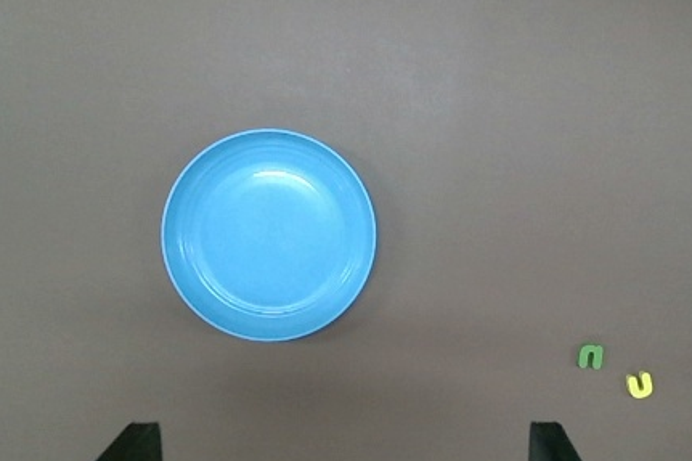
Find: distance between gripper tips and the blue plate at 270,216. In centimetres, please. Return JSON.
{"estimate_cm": 44.5}
